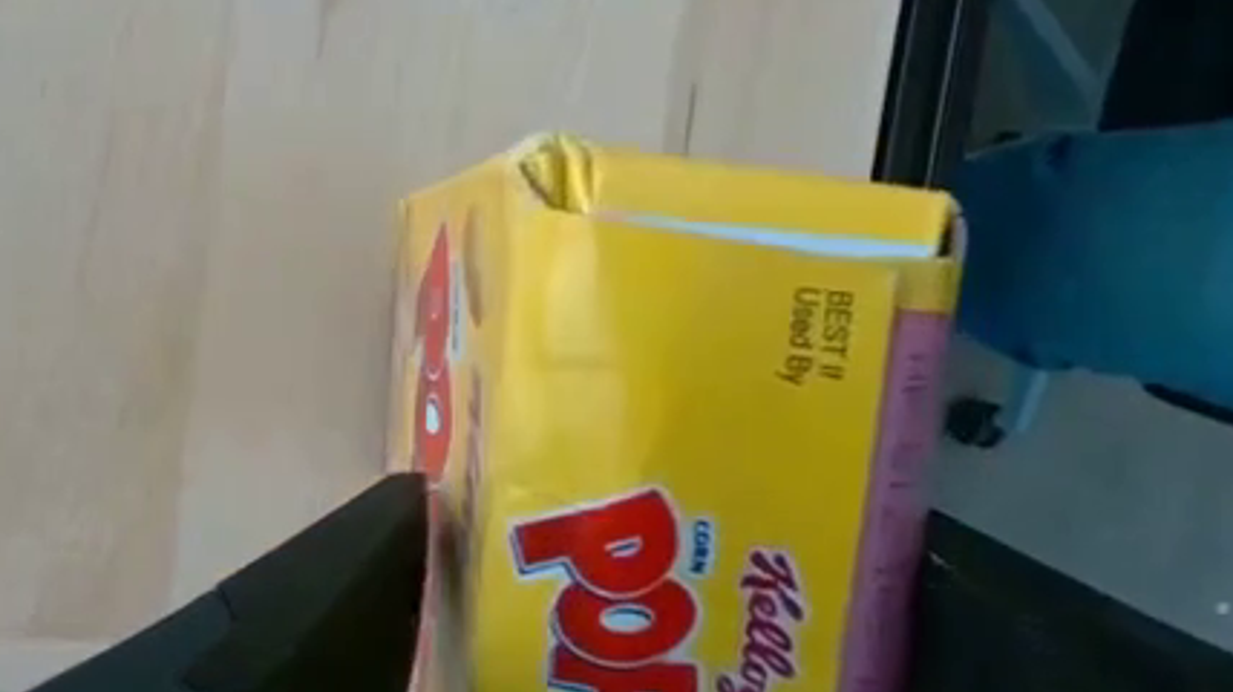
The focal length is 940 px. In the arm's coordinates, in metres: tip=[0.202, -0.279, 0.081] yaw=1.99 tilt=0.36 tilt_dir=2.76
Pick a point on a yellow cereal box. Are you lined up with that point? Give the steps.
Yellow cereal box: at (672, 321)
Where the gripper would land: (640, 520)
Gap right in the image: about -0.010 m (measured in the arm's xy plane; from this camera angle, the point appears right of the landing spot)
Gap up in the image: about 0.025 m
Image right, in the arm's axes = (cos(yaw), sin(yaw)) = (cos(1.99), sin(1.99)) = (-0.407, 0.913)
Image up, in the arm's axes = (-sin(yaw), cos(yaw)) = (-0.913, -0.407)
Move = gap right * image right + gap up * image up = -0.010 * (-0.407, 0.913) + 0.025 * (-0.913, -0.407) = (-0.019, -0.019) m
Goal = tip + move = (0.202, -0.279) + (-0.019, -0.019) = (0.183, -0.298) m
Length of the move = sqrt((-0.019)^2 + (-0.019)^2) = 0.027 m
Lined up (within 0.02 m)? 0.027 >= 0.02, so no
